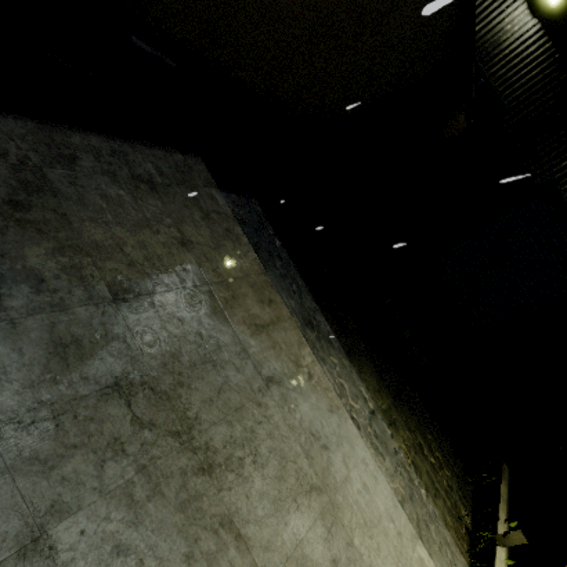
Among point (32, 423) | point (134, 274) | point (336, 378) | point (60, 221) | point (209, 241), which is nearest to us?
point (32, 423)

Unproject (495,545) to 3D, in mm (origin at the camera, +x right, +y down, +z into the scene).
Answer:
(3733, 4631, 7449)

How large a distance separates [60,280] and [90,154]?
5.22 ft

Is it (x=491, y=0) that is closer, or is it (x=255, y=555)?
(x=255, y=555)

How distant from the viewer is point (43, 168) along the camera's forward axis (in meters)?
3.67

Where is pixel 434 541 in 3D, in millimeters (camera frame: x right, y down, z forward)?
(2375, 4065, 6614)

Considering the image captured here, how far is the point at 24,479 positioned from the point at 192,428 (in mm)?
1313

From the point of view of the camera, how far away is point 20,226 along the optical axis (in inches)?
125

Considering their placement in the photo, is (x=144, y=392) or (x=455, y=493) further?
(x=455, y=493)

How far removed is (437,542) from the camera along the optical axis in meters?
6.67

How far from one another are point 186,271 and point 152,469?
205 centimetres

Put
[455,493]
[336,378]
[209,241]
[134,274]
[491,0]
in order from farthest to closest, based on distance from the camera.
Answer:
[491,0] > [455,493] > [336,378] > [209,241] > [134,274]

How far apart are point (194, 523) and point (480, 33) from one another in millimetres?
13186

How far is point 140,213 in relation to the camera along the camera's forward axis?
14.2ft

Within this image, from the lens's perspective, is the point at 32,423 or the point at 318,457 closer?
the point at 32,423

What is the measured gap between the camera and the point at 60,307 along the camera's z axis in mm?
3048

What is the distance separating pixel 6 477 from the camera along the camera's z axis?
2.20 metres

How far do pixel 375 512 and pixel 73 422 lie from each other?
11.5ft

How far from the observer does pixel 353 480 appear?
4.68 meters

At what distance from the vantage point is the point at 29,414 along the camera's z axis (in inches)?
97.5

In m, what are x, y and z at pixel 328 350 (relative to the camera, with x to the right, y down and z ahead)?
(0.73, 1.14, 7.27)

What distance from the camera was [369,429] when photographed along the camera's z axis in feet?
22.7

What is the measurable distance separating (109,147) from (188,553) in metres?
3.78
